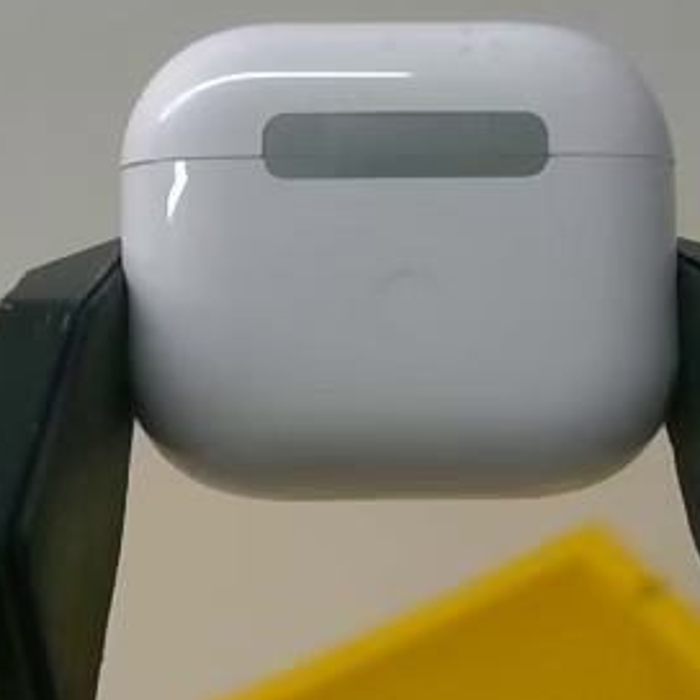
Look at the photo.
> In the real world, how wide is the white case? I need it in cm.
4.9
